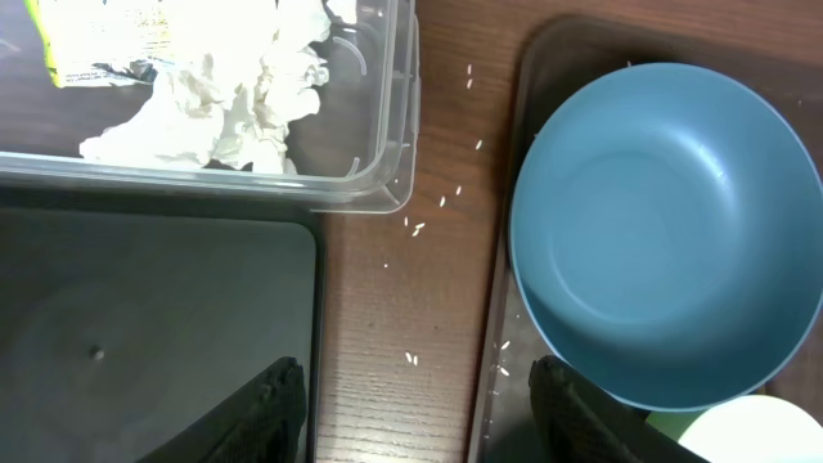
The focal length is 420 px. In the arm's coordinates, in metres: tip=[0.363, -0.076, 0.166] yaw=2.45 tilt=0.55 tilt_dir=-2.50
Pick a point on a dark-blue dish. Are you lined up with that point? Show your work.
Dark-blue dish: pixel (662, 232)
Going straight down, the gripper lands at: (374, 304)
Gap right in the image ≈ 0.197 m
Gap up in the image ≈ 0.049 m
Image right, in the arm's axes = (cos(yaw), sin(yaw)) = (cos(2.45), sin(2.45)) = (-0.770, 0.638)
Image up, in the arm's axes = (-sin(yaw), cos(yaw)) = (-0.638, -0.770)
Move = gap right × image right + gap up × image up = 0.197 × (-0.770, 0.638) + 0.049 × (-0.638, -0.770) = (-0.183, 0.088) m
New position = tip + move = (0.363, -0.076) + (-0.183, 0.088) = (0.180, 0.012) m
Distance to move = √((-0.183)² + 0.088²) = 0.203 m
Lined up (within 0.02 m)? 0.203 ≥ 0.02, so no
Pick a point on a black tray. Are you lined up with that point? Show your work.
Black tray: pixel (153, 320)
Going straight down, the gripper lands at: (374, 304)
Gap right in the image ≈ -0.132 m
Gap up in the image ≈ -0.009 m
Image right, in the arm's axes = (cos(yaw), sin(yaw)) = (cos(2.45), sin(2.45)) = (-0.770, 0.638)
Image up, in the arm's axes = (-sin(yaw), cos(yaw)) = (-0.638, -0.770)
Move = gap right × image right + gap up × image up = -0.132 × (-0.770, 0.638) + (-0.009) × (-0.638, -0.770) = (0.107, -0.077) m
New position = tip + move = (0.363, -0.076) + (0.107, -0.077) = (0.470, -0.153) m
Distance to move = √(0.107² + (-0.077)²) = 0.132 m
Lined up (within 0.02 m)? 0.132 ≥ 0.02, so no
